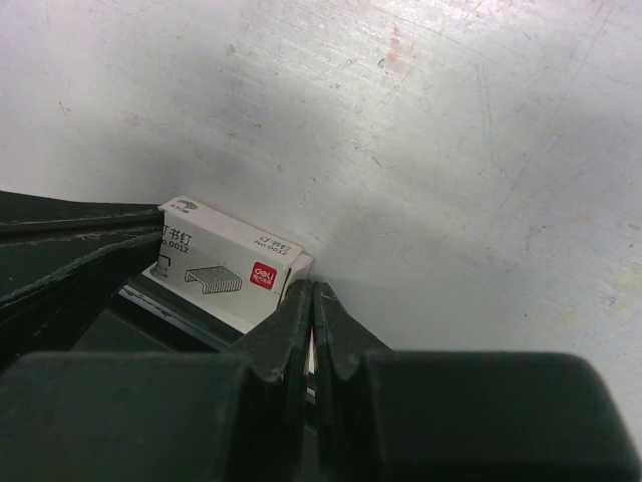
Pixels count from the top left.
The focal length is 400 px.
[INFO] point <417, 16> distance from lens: 4.1 inches.
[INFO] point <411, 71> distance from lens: 4.4 inches.
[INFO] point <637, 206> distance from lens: 4.1 inches.
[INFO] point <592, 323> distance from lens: 4.8 inches.
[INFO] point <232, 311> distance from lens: 5.8 inches.
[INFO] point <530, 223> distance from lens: 4.6 inches.
